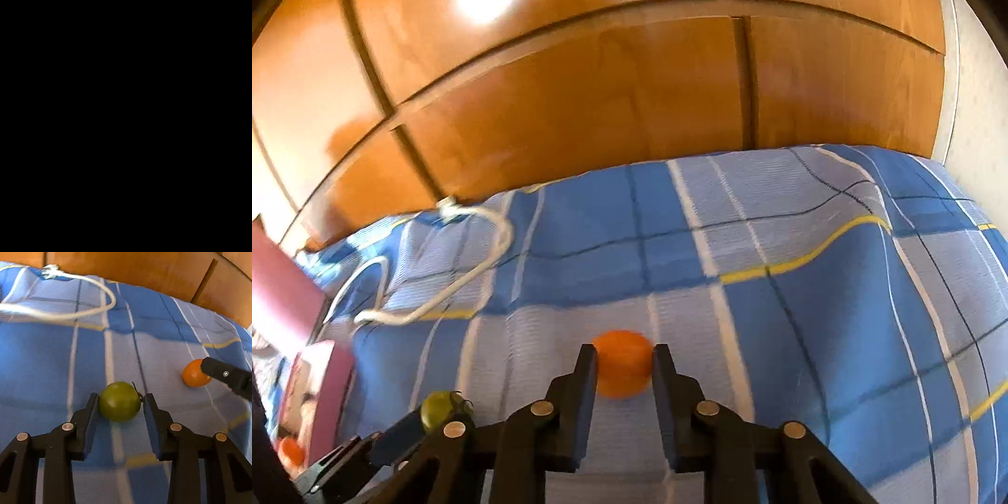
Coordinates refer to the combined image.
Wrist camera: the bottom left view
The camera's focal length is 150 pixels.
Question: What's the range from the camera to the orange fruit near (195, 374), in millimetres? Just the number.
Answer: 159

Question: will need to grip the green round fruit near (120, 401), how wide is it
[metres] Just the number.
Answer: 0.031

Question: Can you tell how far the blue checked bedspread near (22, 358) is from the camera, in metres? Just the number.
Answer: 0.131

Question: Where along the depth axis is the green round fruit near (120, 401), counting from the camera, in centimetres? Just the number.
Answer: 10.2

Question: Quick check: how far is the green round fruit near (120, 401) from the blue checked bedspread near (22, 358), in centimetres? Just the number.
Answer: 10.6

